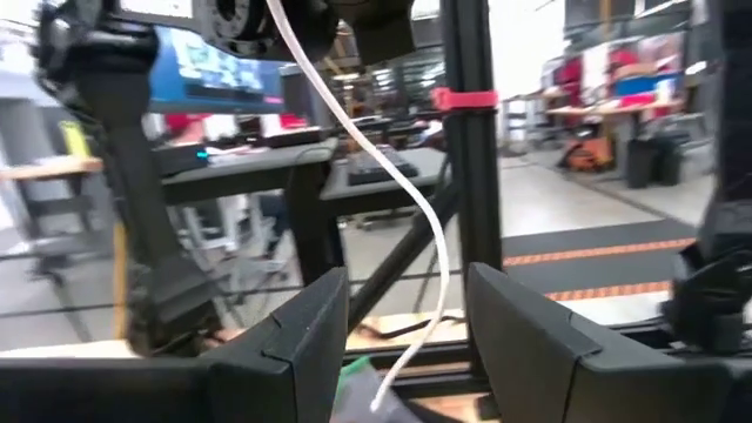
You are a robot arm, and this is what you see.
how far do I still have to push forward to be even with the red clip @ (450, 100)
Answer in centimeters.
~25.9 cm
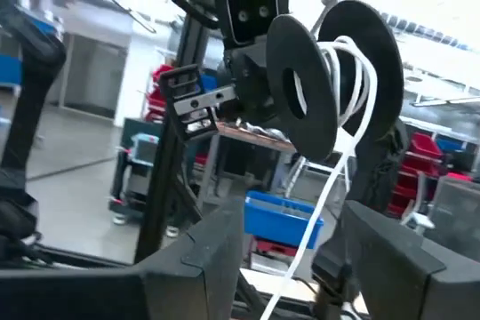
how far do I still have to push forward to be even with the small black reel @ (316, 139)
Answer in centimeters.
~3.4 cm
